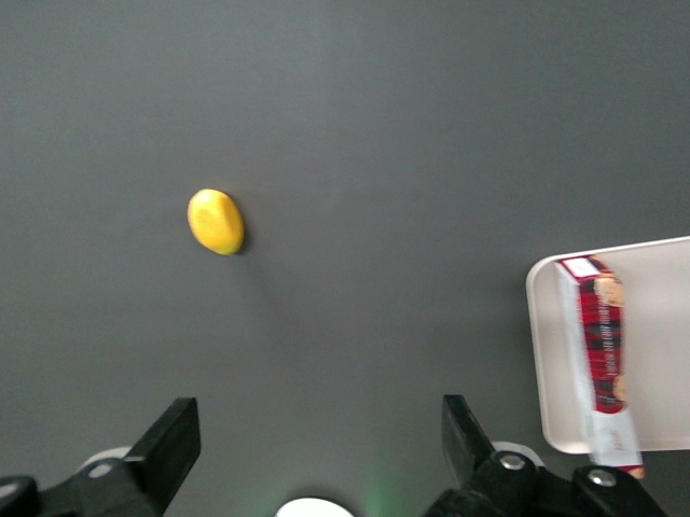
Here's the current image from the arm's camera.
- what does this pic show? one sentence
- A gripper's view of a grey surface with a yellow oval object on the left and a red and white package lying over the edge of a pale tray on the right.
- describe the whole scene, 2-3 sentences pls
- A smooth yellow, fruit-like object sits by itself on a plain dark grey surface, left of centre. On the right, a red and white cookie package rests across the edge of a pale tray that's cut off by the frame. Black gripper fingers poke in from the bottom corners, with a white rounded shape between them at the bottom edge.
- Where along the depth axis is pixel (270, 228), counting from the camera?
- 533 mm.
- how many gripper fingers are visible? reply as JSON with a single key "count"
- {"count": 2}
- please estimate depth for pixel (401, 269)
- 514 mm.
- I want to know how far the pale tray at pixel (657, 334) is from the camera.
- 475 mm.
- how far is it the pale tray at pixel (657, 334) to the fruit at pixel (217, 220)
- 533 mm.
